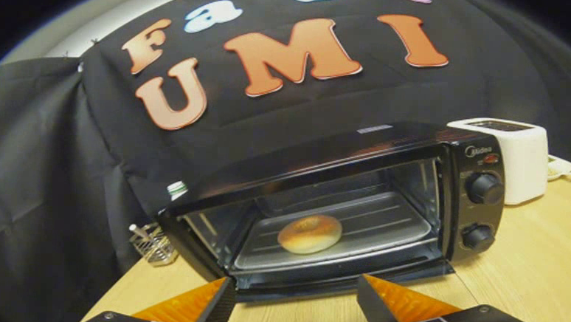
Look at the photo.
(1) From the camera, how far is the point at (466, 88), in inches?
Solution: 23.3 inches
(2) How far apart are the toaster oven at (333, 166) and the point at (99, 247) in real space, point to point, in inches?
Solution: 38.3 inches
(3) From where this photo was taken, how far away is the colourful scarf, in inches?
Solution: The camera can't see the colourful scarf from here.
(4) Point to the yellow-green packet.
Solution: No yellow-green packet in view, so I can't say.
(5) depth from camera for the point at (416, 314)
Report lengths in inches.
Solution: 2.9 inches
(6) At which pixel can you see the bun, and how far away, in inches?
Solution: (309, 233), 10.0 inches
